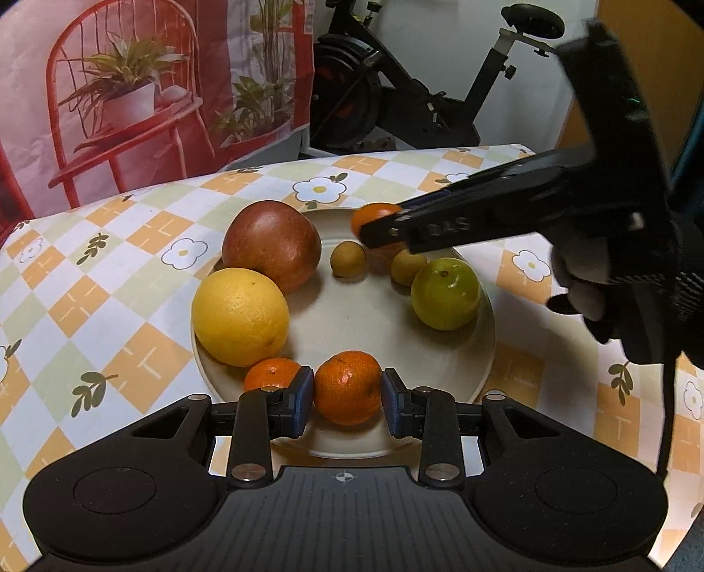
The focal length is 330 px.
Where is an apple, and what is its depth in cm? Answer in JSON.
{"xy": [271, 251], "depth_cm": 19.5}
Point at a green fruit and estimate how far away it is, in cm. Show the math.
Location: (445, 293)
Edge pixels: (445, 257), (445, 331)
Size in pixels = 331 - 257 = 74 px
Real size ≈ 4.8 cm
Distance from the camera = focal length * real size / size in pixels = 330 * 4.8 / 74 = 21.4 cm
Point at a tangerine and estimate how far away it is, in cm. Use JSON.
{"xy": [347, 387], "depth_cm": 15.4}
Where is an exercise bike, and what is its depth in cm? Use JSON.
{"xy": [418, 88], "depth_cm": 87.9}
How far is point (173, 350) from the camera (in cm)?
20.2
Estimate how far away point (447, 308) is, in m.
0.197
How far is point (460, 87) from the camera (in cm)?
109.3
